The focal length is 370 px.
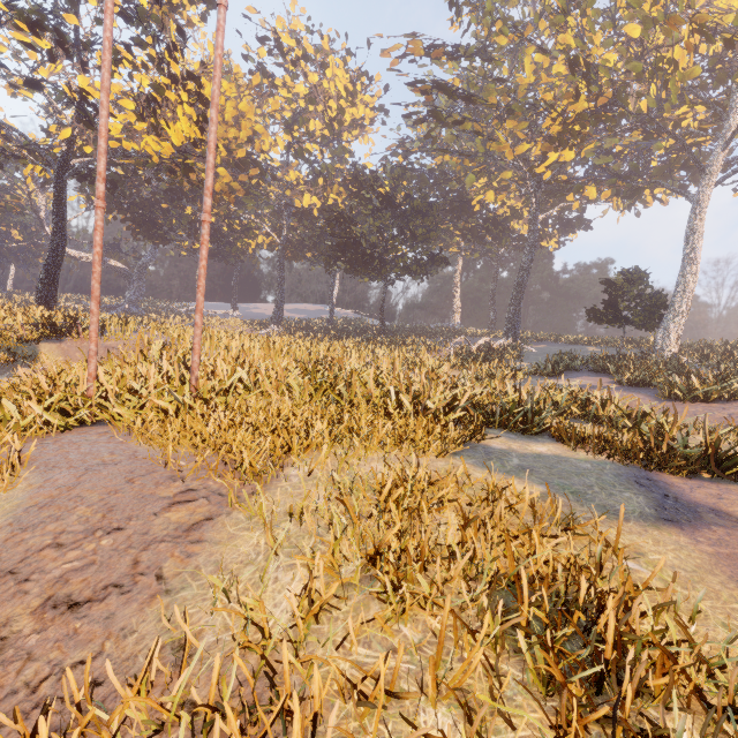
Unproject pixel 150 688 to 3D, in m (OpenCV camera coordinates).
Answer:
(-1.25, 1.84, 2.12)

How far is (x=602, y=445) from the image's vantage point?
7.49 m

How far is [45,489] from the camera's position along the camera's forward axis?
4570mm

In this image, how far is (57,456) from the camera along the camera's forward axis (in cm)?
577

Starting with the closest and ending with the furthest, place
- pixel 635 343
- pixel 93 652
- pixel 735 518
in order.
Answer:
pixel 93 652, pixel 735 518, pixel 635 343

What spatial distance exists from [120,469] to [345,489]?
3.13m

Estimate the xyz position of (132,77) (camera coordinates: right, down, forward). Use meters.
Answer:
(-13.79, -16.94, 21.47)

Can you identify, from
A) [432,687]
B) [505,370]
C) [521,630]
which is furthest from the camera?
[505,370]

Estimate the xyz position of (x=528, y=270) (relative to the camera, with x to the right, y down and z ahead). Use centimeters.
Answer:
(1486, -918, 3434)

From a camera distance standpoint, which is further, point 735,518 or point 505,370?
point 505,370

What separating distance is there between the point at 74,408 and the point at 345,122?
1935 inches

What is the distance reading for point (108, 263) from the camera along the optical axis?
5581 cm

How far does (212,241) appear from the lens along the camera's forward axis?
151 feet

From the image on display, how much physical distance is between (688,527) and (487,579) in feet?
11.2

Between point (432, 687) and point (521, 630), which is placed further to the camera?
point (521, 630)

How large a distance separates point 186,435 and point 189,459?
2.66 feet

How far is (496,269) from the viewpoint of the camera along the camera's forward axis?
1998 inches

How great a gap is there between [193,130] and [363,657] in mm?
29232

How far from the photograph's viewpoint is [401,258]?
35.1 metres

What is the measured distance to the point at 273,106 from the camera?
28984 millimetres

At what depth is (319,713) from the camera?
6.89 feet

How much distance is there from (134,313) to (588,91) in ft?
184

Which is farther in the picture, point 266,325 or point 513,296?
point 266,325
